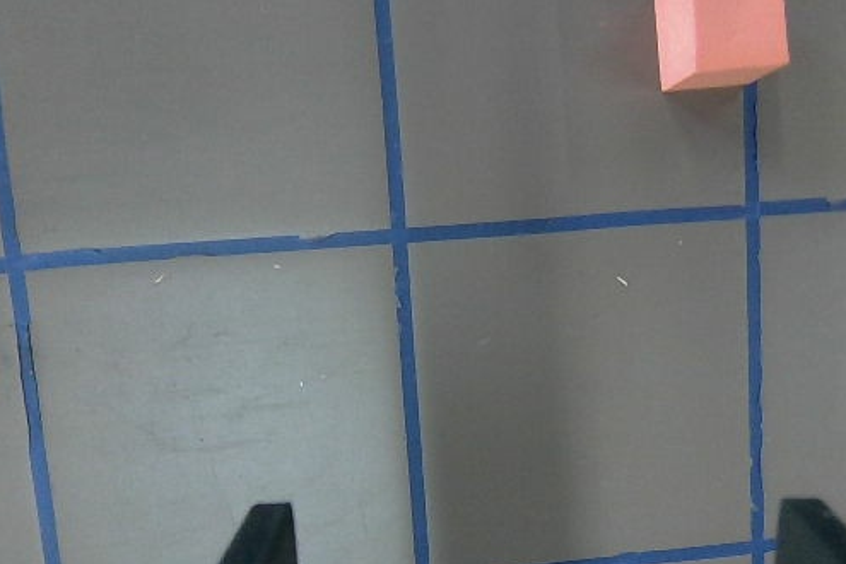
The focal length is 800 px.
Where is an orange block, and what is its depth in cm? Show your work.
Position in the image: (720, 7)
Endpoints: (656, 27), (784, 18)
Apparent size = √((784 - 656)² + (27 - 18)²) = 128 px
Actual size ≈ 8.0 cm
Distance = focal length × actual size / apparent size = 800 × 8.0 / 128 = 50.0 cm
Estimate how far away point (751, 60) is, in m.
0.471
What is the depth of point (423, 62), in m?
0.512
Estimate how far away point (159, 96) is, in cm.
49.7
